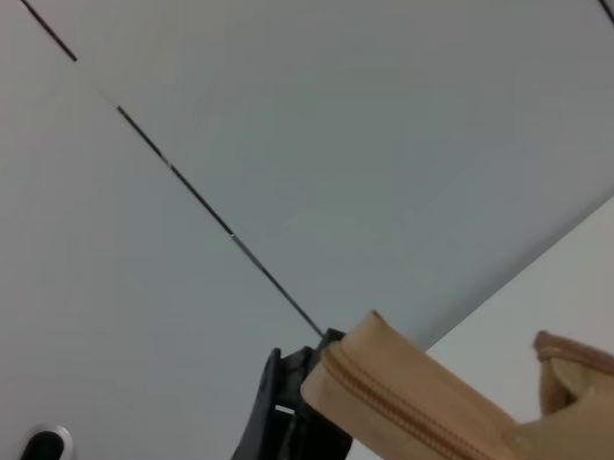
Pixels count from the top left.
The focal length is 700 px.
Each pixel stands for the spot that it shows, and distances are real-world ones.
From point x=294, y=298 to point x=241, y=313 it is 5 cm.
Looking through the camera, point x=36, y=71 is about 58 cm away.
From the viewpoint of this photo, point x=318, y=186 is 65 cm away.
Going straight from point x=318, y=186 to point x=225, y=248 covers 10 cm.
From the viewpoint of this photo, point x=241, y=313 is 67 cm away.
